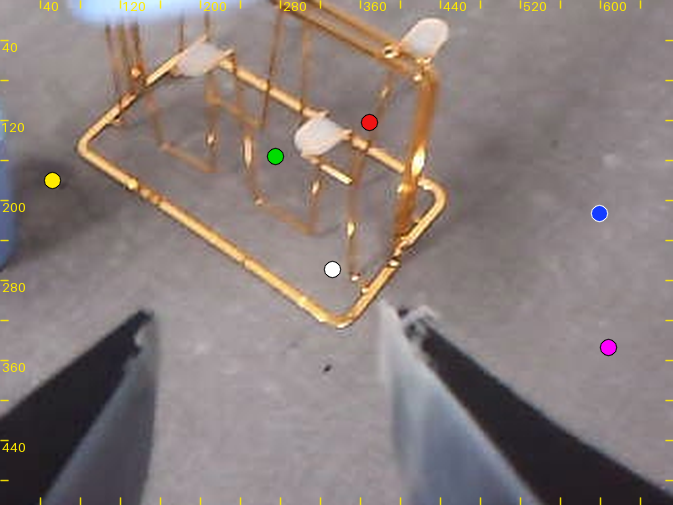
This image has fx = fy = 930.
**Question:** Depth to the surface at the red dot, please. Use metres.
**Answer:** 0.653 m

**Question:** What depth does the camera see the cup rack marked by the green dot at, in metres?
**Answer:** 0.630 m

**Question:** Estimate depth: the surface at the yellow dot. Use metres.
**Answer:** 0.605 m

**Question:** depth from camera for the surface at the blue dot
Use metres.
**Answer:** 0.626 m

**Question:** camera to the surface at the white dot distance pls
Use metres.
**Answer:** 0.586 m

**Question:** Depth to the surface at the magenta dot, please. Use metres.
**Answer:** 0.572 m

